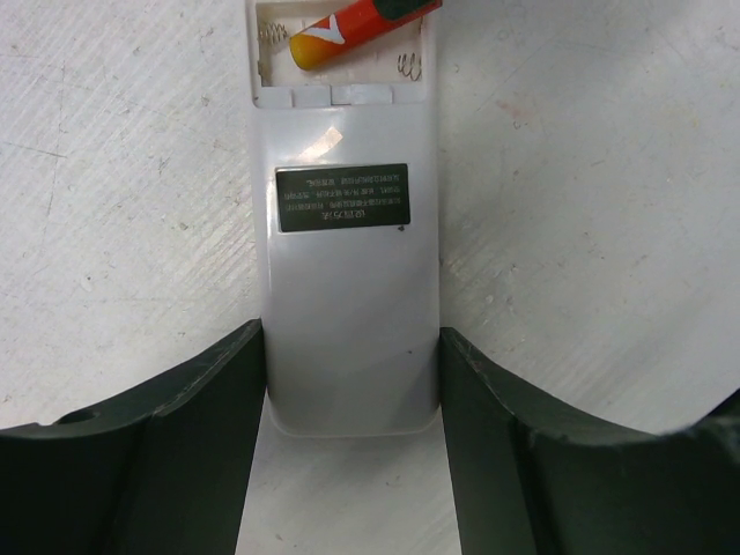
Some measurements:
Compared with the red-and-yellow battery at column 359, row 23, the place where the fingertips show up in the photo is lower.
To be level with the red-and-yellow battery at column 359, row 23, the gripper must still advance 4.8 centimetres.
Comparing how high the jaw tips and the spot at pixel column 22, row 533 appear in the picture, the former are higher.
